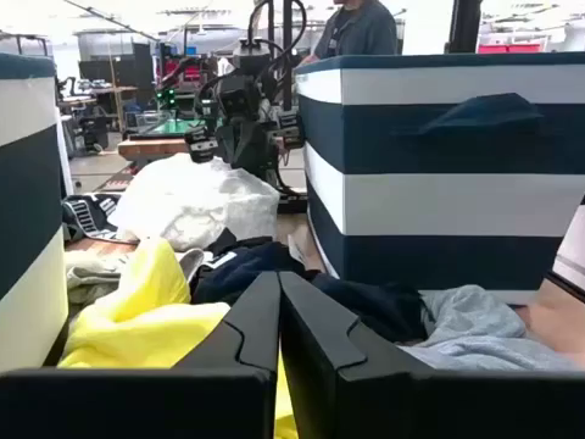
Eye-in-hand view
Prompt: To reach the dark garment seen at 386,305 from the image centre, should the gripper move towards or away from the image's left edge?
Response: away from

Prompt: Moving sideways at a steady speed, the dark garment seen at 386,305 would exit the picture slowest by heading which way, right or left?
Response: left

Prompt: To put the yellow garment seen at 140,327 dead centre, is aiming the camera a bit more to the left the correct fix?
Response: yes

